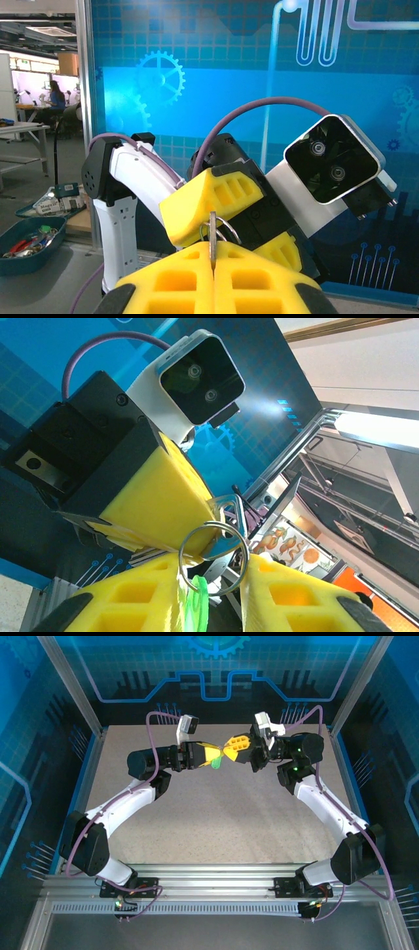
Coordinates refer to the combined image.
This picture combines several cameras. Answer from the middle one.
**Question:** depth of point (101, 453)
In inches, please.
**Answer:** 5.4 inches

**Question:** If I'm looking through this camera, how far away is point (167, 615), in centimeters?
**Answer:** 6.4 centimeters

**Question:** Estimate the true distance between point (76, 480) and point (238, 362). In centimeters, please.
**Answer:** 65.4 centimeters

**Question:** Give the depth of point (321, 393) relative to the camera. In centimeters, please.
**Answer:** 295.4 centimeters

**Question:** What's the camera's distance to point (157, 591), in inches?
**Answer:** 2.6 inches

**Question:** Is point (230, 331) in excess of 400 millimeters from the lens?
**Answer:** yes

